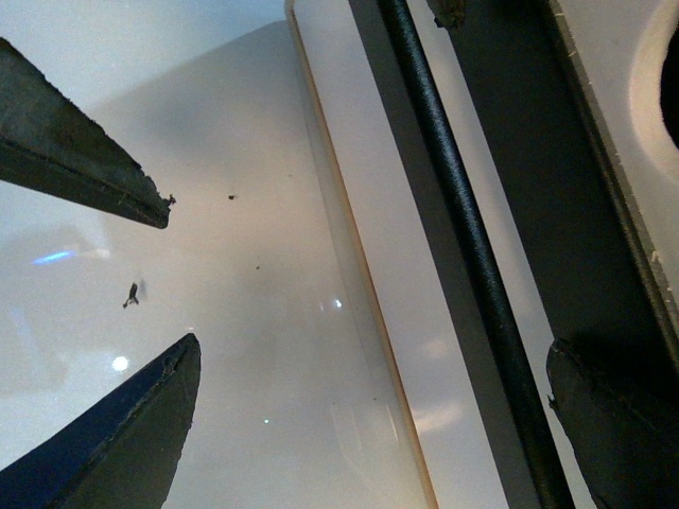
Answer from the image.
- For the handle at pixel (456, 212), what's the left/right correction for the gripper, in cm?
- 1.5 cm right.
